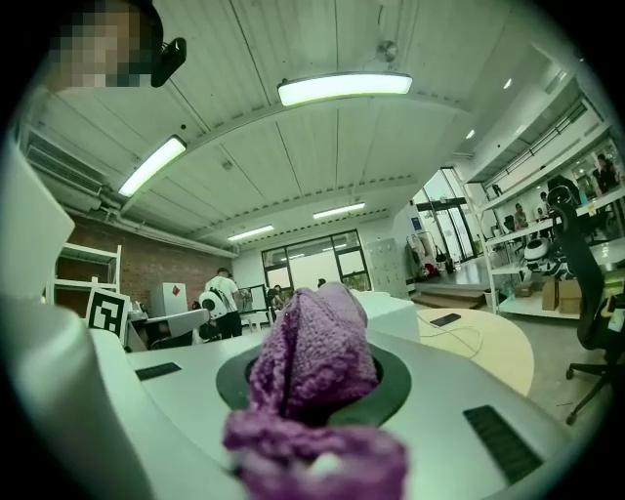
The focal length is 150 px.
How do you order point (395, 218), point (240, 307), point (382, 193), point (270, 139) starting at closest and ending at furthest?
point (270, 139)
point (240, 307)
point (382, 193)
point (395, 218)

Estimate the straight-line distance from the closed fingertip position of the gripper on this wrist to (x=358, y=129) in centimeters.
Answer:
237.3

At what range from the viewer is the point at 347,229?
496.8cm

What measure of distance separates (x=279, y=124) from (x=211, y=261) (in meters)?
4.251

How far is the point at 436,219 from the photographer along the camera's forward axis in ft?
14.668

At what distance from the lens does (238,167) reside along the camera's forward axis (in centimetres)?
186.7

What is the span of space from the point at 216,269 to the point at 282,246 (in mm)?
2352

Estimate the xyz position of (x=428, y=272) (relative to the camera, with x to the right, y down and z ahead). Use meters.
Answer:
(3.576, 0.681, 4.032)

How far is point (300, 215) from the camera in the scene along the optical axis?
3.920 meters

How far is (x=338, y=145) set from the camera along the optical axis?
1886 millimetres

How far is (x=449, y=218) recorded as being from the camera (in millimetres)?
4320

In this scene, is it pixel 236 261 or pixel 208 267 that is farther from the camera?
pixel 236 261

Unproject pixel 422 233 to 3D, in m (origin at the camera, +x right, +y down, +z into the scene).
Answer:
(3.536, -0.595, 4.286)

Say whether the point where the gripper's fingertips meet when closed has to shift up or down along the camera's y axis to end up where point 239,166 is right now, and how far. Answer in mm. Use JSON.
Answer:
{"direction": "up", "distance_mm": 1312}

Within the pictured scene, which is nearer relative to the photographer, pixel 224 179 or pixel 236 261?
pixel 224 179

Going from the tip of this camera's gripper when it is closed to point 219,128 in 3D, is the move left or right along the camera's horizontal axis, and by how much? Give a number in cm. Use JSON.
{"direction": "left", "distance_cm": 105.0}

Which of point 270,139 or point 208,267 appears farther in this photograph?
point 208,267

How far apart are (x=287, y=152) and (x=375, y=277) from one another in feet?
12.365

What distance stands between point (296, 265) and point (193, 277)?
3.181m

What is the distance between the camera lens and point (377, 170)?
2578mm

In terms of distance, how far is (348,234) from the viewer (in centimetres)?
509.5

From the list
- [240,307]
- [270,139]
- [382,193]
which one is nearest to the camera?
[270,139]

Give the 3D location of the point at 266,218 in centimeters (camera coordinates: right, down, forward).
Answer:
(-129.2, -86.0, 362.8)

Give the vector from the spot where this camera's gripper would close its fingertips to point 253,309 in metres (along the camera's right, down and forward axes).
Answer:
(-1.121, 0.977, 2.320)

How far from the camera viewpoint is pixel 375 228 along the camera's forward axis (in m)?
4.873

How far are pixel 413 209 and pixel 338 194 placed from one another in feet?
11.762

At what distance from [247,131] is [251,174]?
0.774 m
